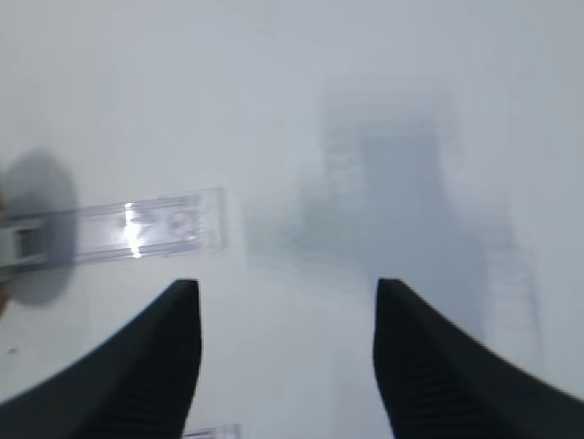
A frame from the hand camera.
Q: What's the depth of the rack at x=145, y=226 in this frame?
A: Around 30.0 centimetres
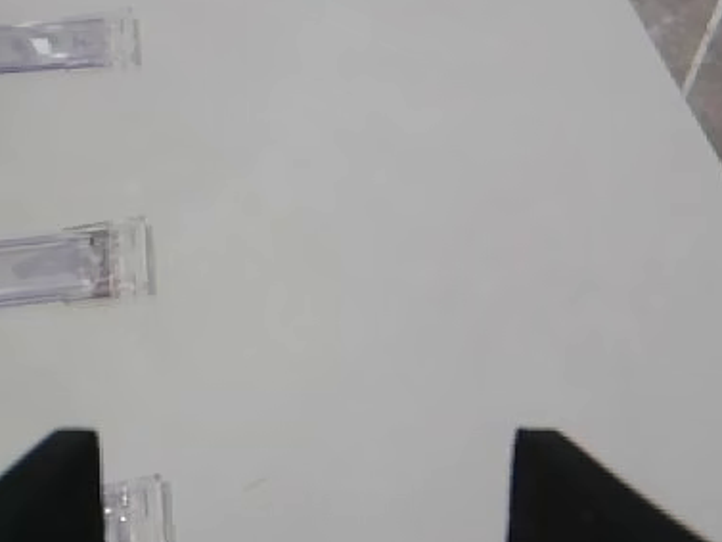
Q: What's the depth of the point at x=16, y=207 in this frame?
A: Around 42.0 centimetres
